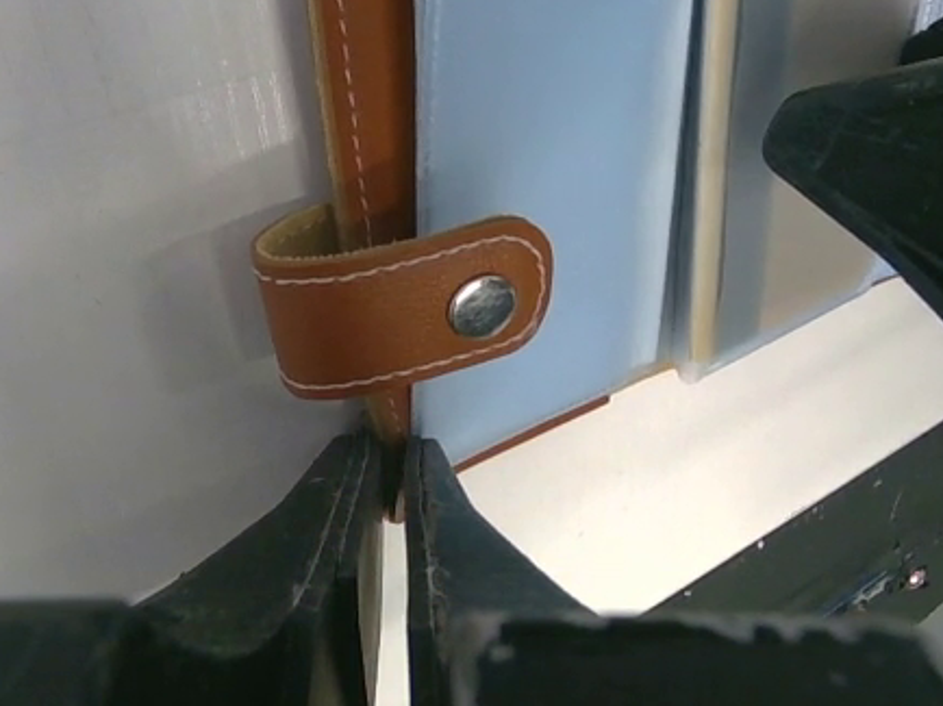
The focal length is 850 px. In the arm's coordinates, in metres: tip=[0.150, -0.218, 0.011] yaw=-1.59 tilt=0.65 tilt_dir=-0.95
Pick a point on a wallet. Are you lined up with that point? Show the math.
Wallet: pixel (568, 31)
Going straight down, the gripper lands at: (383, 430)
Offset right in the picture ≈ 0.024 m
Offset up in the picture ≈ 0.068 m
Picture right, in the arm's axes = (cos(yaw), sin(yaw)) = (cos(-1.59), sin(-1.59)) = (-0.019, -1.000)
Picture up, in the arm's axes = (-sin(yaw), cos(yaw)) = (1.000, -0.019)
Move = offset right × picture right + offset up × picture up = 0.024 × (-0.019, -1.000) + 0.068 × (1.000, -0.019) = (0.068, -0.025) m
New position = tip + move = (0.150, -0.218) + (0.068, -0.025) = (0.218, -0.243) m
Distance to move = √(0.068² + (-0.025)²) = 0.072 m
Lined up (within 0.02 m)? 0.072 ≥ 0.02, so no
